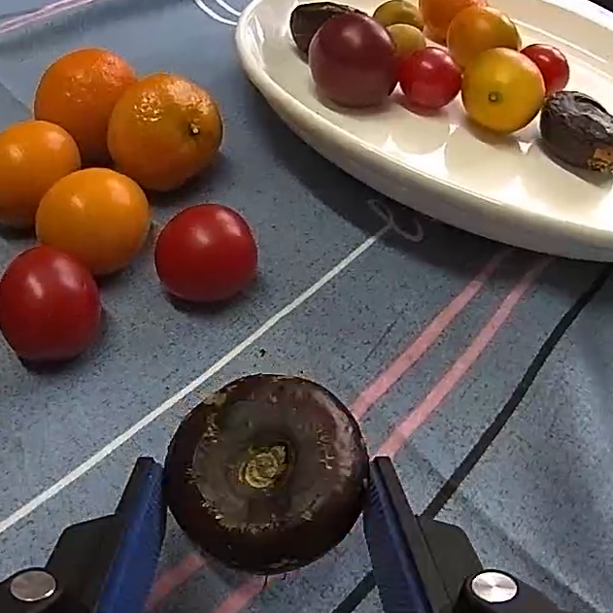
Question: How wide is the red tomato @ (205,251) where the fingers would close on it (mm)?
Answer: 31 millimeters or so.

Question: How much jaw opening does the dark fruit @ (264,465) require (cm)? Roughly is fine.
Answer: About 4 centimeters.

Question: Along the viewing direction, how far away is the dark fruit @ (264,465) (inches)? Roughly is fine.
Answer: It's about 5 inches away.

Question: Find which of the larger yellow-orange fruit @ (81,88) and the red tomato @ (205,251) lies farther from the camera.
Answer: The larger yellow-orange fruit, by depth.

